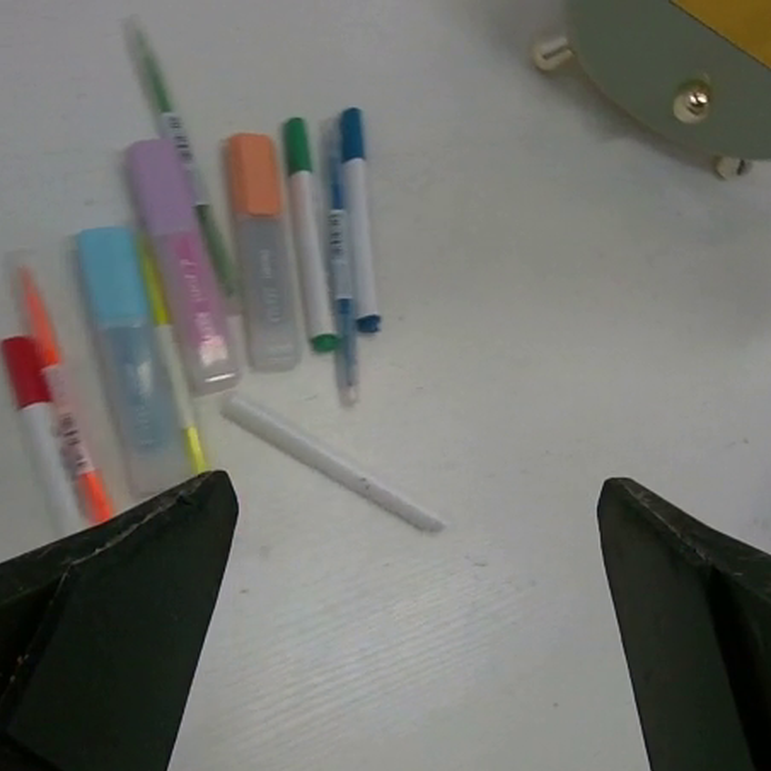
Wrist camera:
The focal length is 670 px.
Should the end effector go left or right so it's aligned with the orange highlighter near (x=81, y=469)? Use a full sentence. To reach the orange highlighter near (x=81, y=469), the hand has to go left.
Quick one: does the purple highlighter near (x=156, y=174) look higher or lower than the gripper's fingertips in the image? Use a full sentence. The purple highlighter near (x=156, y=174) is higher in the image.
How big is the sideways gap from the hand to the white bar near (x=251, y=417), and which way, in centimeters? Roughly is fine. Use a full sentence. The lateral move that lines the hand up with the white bar near (x=251, y=417) is 8 centimeters left.
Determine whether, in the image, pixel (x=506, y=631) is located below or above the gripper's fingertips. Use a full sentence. In the image, pixel (x=506, y=631) is below the gripper's fingertips.
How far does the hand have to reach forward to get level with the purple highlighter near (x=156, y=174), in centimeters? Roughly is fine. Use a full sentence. In the pointing direction, the distance still to close between the jaws and the purple highlighter near (x=156, y=174) is 20 centimeters.
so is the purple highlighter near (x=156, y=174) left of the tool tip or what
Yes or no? yes
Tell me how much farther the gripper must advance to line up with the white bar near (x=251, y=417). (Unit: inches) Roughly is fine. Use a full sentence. The axial distance from the jaws to the white bar near (x=251, y=417) is 5 inches.
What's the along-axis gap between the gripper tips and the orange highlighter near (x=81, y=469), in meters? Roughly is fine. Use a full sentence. To be level with the orange highlighter near (x=81, y=469), the gripper must still advance 0.08 meters.
